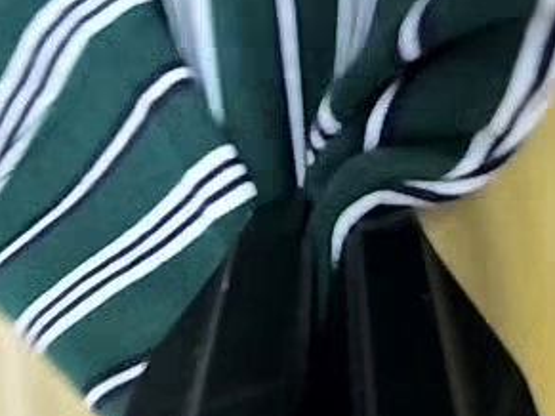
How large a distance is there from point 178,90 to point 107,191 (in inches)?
0.95

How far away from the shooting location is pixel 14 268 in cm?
12.4

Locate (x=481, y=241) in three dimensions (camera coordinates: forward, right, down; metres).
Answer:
(0.086, 0.031, 0.005)

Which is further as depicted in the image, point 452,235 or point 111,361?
point 111,361

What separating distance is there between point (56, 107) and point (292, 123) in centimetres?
5.0

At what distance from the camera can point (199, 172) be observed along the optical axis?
101 mm

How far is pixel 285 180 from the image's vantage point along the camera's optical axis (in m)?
0.10

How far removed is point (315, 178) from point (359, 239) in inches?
0.73

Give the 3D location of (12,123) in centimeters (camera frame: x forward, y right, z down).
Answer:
(12.0, -5.4, -1.8)

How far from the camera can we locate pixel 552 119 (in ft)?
0.26

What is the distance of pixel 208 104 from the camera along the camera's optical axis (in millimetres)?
101

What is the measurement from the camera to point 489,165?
0.08 meters

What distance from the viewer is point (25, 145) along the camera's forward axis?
0.390 feet

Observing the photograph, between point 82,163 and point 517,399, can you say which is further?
point 82,163

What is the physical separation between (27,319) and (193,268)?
0.141 ft

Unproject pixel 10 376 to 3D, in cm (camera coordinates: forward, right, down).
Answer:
(15.8, -6.8, 4.2)

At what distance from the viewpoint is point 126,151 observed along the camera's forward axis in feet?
0.35

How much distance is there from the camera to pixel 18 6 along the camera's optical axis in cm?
12.5

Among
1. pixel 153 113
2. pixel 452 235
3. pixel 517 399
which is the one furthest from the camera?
pixel 153 113

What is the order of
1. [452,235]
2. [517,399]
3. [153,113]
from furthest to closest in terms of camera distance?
[153,113] → [452,235] → [517,399]

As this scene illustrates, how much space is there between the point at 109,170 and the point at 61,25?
32mm

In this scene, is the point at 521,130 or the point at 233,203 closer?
the point at 521,130
